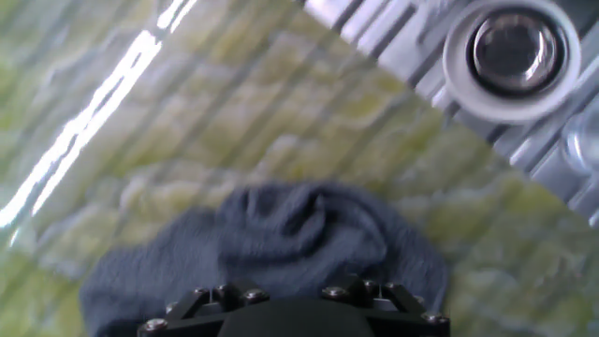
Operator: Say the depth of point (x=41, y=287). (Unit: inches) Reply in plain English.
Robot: I'd say 15 inches.
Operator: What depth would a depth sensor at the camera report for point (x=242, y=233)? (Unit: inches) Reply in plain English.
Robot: It's 11 inches away.
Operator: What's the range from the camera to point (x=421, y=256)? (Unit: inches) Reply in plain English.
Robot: The camera is 13 inches from point (x=421, y=256).
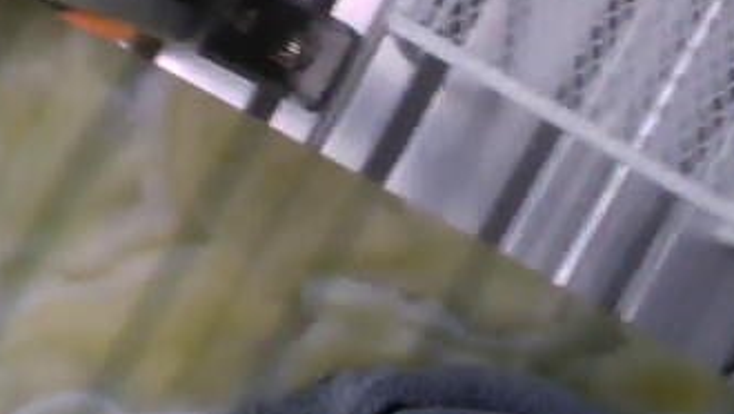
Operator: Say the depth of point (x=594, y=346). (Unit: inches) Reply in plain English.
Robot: I'd say 12 inches.
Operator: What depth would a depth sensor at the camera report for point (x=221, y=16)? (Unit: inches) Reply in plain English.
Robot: It's 10 inches away.
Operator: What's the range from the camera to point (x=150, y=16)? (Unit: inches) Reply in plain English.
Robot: The camera is 9 inches from point (x=150, y=16).
